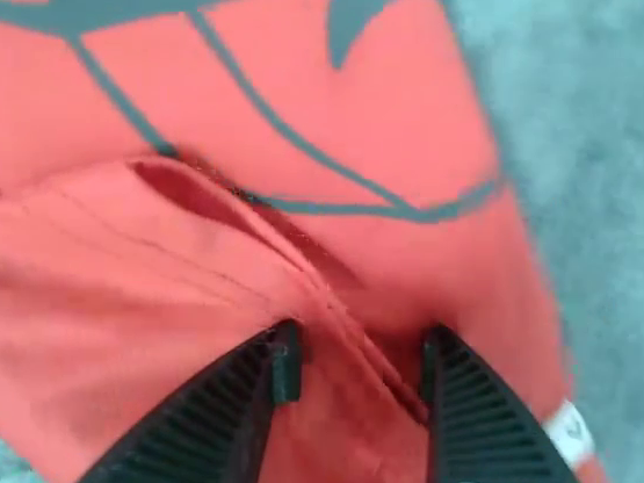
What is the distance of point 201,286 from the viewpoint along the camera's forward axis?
0.395 ft

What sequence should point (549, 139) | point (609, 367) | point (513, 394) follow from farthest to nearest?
point (609, 367) > point (549, 139) > point (513, 394)

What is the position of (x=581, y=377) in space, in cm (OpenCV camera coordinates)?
(7.2, 3.8, 14.2)

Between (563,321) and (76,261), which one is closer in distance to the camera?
(76,261)

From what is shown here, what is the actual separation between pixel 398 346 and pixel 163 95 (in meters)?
0.078

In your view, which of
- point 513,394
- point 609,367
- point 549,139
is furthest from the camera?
point 609,367

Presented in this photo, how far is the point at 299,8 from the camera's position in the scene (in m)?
0.107

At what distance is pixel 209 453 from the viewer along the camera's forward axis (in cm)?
8.7

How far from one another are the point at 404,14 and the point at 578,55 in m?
0.040

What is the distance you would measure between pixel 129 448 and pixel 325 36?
0.277 feet

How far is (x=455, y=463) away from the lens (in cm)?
8.3

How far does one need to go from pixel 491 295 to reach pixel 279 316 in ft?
0.167

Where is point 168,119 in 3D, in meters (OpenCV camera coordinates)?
(-0.031, -0.025, 0.110)

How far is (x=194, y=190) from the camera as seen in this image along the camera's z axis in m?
0.113

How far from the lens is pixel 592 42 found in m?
0.113

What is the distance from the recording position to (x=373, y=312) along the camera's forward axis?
0.125 m

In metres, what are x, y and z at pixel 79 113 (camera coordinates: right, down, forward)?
(-0.049, -0.026, 0.108)

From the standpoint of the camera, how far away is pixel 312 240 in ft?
0.393

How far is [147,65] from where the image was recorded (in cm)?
10.6

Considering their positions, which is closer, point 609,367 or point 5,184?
point 5,184

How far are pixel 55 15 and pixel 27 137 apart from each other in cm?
2.4
